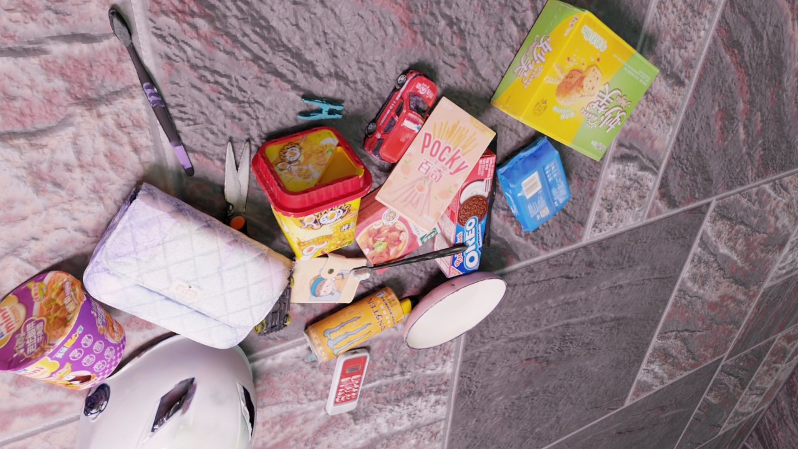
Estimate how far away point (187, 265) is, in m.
0.599
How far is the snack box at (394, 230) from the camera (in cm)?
80.1
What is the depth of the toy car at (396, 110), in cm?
70.7
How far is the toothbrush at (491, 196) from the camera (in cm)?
86.9
